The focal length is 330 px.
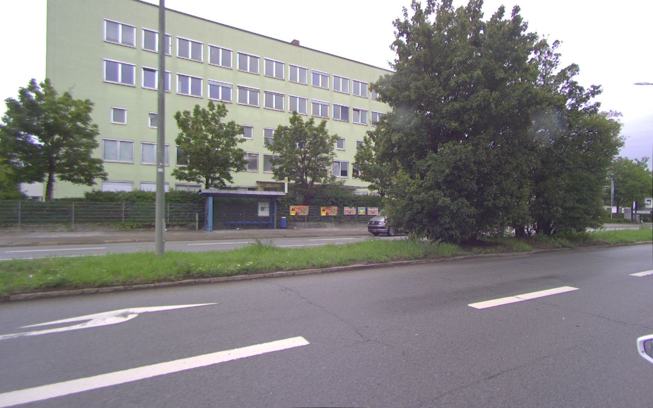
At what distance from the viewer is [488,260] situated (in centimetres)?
929

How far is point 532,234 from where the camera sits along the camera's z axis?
45.6 ft

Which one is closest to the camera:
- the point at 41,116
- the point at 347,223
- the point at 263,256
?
the point at 263,256

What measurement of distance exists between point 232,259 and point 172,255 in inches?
46.2

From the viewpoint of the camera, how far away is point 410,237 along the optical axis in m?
10.6

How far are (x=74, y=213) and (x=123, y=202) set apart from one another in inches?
99.9

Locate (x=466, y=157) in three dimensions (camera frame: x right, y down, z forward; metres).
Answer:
(3.96, -1.35, 9.66)

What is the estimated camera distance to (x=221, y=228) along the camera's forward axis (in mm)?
21350

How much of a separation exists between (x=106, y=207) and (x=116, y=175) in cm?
982

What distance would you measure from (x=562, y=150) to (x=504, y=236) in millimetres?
3736

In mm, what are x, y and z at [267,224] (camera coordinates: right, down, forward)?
(-4543, 1305, 24783)

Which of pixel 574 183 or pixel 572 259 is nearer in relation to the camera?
pixel 572 259

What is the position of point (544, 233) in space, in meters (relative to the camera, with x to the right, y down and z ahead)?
(8.64, 1.05, 13.43)

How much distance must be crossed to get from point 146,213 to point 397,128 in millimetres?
17860

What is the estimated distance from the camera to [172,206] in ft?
72.9

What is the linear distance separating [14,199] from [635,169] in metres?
79.3

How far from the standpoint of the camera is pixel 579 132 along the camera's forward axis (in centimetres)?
1296

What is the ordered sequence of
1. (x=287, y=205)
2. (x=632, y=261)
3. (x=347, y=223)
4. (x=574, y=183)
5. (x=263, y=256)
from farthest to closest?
(x=347, y=223) > (x=287, y=205) > (x=574, y=183) > (x=632, y=261) > (x=263, y=256)

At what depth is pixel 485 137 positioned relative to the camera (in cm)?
987

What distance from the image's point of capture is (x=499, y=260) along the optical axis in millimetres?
9386

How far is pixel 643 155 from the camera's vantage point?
61423mm

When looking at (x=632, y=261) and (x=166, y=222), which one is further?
(x=166, y=222)

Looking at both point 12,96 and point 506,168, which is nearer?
point 506,168
